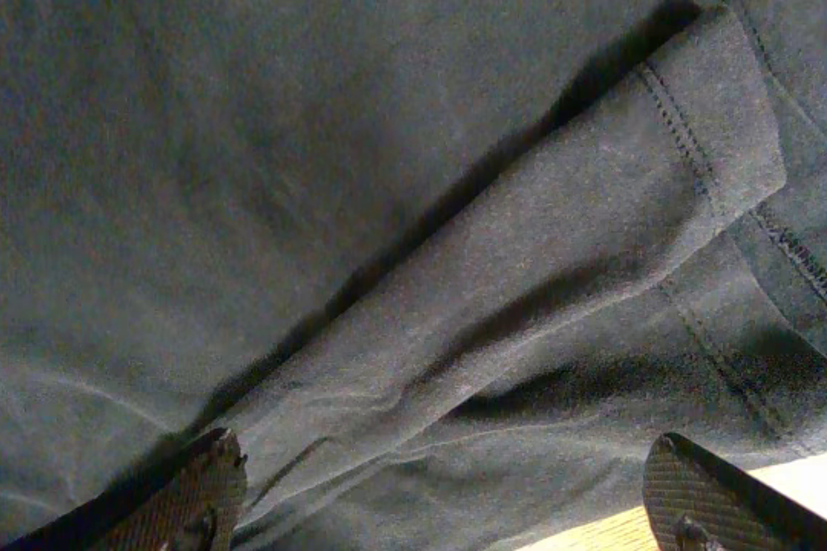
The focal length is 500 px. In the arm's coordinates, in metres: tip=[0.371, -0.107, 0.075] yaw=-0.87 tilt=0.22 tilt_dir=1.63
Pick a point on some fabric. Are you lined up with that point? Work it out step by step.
Fabric: pixel (454, 242)
Spot straight below the gripper: (486, 314)
Error right in the image ≈ -0.011 m
Error up in the image ≈ 0.025 m
Image right, in the arm's axes = (cos(yaw), sin(yaw)) = (cos(-0.87), sin(-0.87)) = (0.645, -0.764)
Image up, in the arm's axes = (-sin(yaw), cos(yaw)) = (0.764, 0.645)
Move = error right × image right + error up × image up = -0.011 × (0.645, -0.764) + 0.025 × (0.764, 0.645) = (0.012, 0.025) m
New position = tip + move = (0.371, -0.107) + (0.012, 0.025) = (0.383, -0.082) m
Distance to move = √(0.012² + 0.025²) = 0.028 m
Lined up (within 0.02 m)? 0.028 ≥ 0.02, so no
